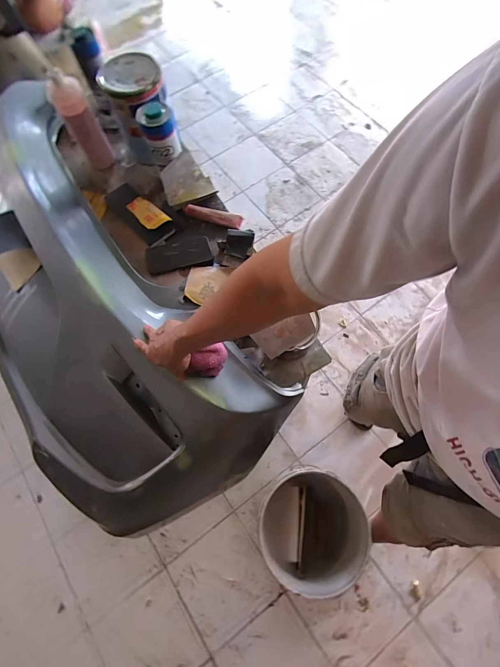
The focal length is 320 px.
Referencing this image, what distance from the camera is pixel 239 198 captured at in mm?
1671

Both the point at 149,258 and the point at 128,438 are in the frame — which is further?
the point at 149,258

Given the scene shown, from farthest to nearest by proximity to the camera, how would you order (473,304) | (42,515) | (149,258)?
(42,515)
(149,258)
(473,304)

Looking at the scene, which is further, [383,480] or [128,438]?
[383,480]

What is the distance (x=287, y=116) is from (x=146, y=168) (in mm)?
1312

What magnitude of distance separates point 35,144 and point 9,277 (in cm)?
44.6

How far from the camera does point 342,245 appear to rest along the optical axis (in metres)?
0.239

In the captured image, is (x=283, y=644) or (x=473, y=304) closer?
(x=473, y=304)

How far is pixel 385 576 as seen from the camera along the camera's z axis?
1.086 meters

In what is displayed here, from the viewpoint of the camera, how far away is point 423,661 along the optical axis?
100.3 centimetres

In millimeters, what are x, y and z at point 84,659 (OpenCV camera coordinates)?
(-535, 1051, 1041)

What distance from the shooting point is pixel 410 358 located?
516 mm

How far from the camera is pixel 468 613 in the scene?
1036mm

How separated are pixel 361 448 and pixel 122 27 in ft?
9.105

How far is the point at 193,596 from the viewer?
109.6 cm

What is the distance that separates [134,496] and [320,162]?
5.778ft

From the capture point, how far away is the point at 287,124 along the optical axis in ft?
6.137

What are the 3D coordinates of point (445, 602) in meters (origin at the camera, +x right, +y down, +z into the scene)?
(0.632, 0.870, 1.042)

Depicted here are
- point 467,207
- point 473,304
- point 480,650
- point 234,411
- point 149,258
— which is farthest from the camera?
point 480,650

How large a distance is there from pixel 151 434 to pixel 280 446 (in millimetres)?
709

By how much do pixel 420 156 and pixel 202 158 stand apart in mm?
1851

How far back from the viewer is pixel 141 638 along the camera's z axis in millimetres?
1056

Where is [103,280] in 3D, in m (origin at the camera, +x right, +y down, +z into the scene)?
(-0.331, -0.120, 0.729)
